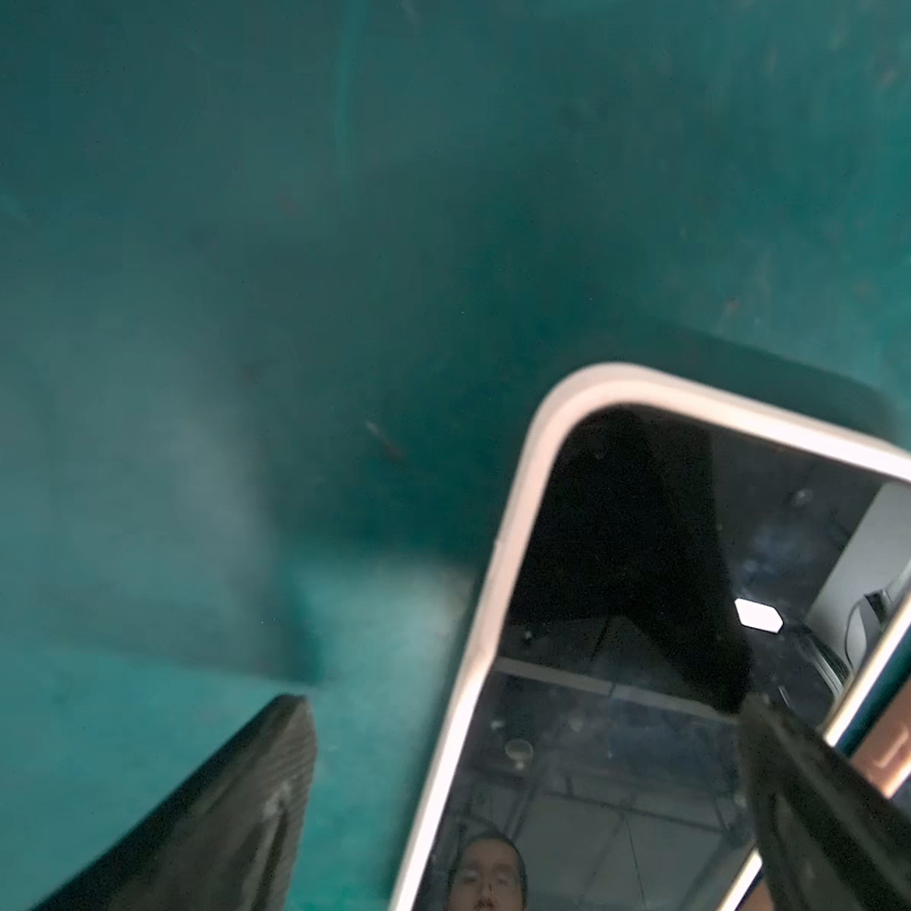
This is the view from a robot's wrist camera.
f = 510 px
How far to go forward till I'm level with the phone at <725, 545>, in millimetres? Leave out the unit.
15

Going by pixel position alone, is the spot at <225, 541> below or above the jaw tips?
above

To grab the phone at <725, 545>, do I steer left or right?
right

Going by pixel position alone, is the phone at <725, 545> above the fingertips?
yes

